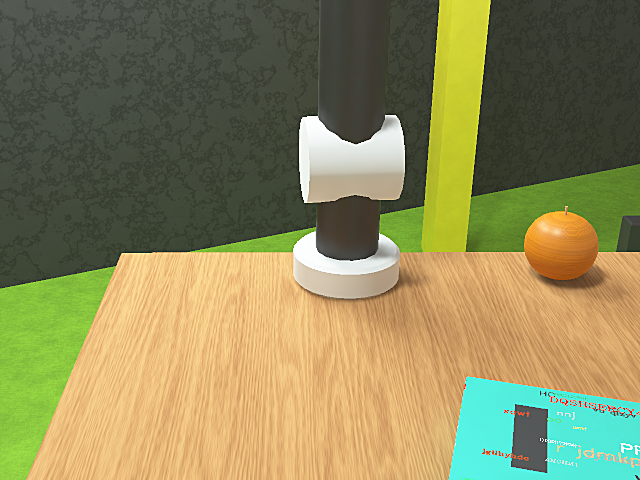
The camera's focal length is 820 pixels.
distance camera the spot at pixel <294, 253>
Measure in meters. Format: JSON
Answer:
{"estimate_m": 0.86}
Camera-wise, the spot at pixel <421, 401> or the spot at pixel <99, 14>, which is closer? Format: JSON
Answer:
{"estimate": "spot at pixel <421, 401>"}
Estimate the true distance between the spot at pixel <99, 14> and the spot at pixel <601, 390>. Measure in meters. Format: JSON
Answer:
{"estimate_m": 2.33}
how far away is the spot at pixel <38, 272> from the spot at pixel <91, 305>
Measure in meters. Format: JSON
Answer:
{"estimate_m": 0.29}
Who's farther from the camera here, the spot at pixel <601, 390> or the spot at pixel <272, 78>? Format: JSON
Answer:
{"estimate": "spot at pixel <272, 78>"}
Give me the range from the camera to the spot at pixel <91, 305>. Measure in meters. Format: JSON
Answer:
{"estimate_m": 2.73}
